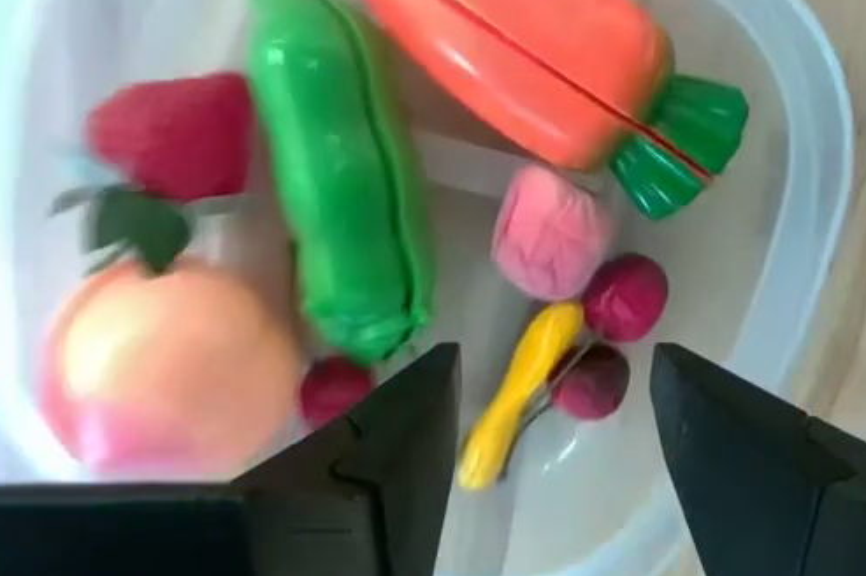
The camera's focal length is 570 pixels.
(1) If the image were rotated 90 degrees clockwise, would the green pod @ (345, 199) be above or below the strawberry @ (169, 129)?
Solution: Below.
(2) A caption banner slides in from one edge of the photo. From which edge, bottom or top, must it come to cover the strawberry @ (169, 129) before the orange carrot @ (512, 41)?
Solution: Bottom.
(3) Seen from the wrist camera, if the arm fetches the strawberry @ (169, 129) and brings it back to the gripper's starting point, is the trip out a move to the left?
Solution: Yes.
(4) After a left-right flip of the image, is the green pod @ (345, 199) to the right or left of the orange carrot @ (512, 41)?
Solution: Right.
